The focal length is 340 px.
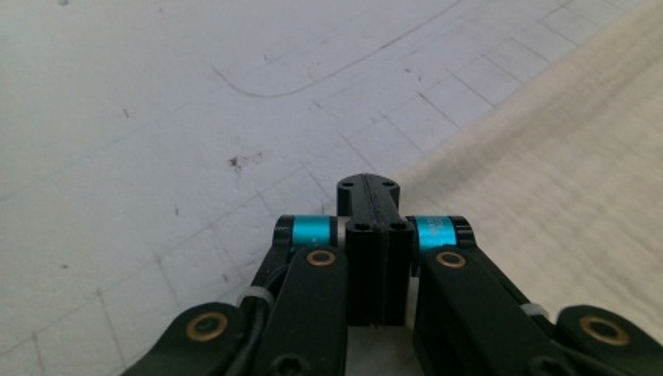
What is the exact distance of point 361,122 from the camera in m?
0.14

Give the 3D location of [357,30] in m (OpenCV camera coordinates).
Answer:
(0.013, -0.078, 0.167)

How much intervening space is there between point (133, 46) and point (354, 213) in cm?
15.4

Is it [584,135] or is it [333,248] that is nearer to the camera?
[333,248]

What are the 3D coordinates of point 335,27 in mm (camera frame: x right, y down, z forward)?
(2, -80, 169)

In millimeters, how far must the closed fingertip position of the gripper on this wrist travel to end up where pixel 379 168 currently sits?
22

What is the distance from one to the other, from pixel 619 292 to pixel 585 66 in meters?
0.10

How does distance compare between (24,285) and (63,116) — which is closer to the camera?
(24,285)

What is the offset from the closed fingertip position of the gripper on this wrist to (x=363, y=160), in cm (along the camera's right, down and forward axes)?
(0.3, -1.8, 1.6)

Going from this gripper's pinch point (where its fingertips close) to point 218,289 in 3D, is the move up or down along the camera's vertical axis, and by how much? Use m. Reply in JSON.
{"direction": "down", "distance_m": 0.025}

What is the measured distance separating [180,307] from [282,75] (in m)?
0.10

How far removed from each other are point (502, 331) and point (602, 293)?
0.249ft

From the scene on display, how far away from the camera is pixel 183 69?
0.16 meters

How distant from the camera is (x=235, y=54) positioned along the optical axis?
0.16m

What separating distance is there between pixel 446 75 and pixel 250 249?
0.11 m

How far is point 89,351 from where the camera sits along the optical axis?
0.328 feet

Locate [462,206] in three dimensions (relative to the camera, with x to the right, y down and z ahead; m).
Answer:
(0.046, 0.006, 0.119)

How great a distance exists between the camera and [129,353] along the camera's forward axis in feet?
0.33

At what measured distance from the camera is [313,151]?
0.435ft

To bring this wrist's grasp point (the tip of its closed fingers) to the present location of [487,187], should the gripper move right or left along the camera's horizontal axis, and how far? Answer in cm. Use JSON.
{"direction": "right", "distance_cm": 4.6}

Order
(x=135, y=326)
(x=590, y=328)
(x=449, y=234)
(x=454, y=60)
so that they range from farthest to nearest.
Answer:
1. (x=454, y=60)
2. (x=135, y=326)
3. (x=449, y=234)
4. (x=590, y=328)

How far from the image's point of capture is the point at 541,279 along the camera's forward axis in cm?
10.6

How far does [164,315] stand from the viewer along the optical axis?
10.4 cm

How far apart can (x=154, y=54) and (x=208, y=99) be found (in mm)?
45

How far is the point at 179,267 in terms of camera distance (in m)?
0.11

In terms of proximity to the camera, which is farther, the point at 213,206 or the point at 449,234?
the point at 213,206

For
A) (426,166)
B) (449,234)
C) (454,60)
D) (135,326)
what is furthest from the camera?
(454,60)
